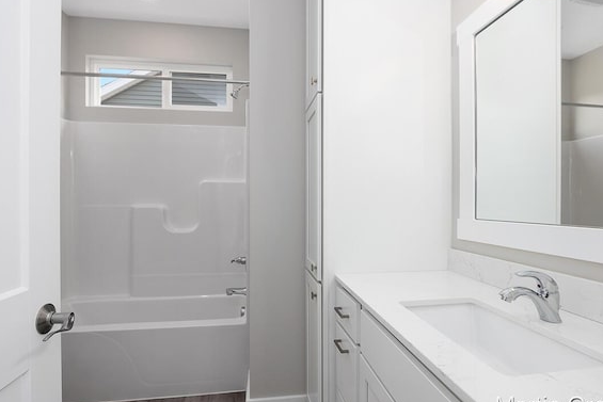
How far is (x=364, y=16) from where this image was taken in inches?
54.9

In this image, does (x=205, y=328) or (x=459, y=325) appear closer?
(x=459, y=325)

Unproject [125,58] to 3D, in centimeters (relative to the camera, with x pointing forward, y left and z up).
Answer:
(278, 151, 122)

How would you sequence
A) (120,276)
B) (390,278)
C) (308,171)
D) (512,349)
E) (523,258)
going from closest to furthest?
(512,349)
(523,258)
(390,278)
(308,171)
(120,276)

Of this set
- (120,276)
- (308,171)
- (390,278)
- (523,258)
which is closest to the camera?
(523,258)

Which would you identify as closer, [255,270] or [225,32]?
[255,270]

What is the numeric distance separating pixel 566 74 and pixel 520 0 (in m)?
0.34

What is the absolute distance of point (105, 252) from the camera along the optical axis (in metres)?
2.52

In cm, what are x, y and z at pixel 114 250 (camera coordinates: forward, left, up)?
(253, 145, -38)

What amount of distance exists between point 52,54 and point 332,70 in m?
0.96

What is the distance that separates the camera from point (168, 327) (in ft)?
6.41

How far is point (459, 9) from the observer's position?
1408mm

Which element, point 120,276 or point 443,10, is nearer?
point 443,10

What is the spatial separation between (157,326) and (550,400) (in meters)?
1.97

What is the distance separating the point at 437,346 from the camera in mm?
688

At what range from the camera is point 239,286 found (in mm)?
2681

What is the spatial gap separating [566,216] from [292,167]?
118cm

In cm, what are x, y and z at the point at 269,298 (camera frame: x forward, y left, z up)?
(174, 17, -52)

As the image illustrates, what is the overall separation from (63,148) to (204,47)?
1.39 metres

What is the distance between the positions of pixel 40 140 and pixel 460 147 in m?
1.44

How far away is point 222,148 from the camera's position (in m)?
2.69

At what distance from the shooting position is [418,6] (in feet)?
4.71

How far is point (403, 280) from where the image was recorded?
1.27m
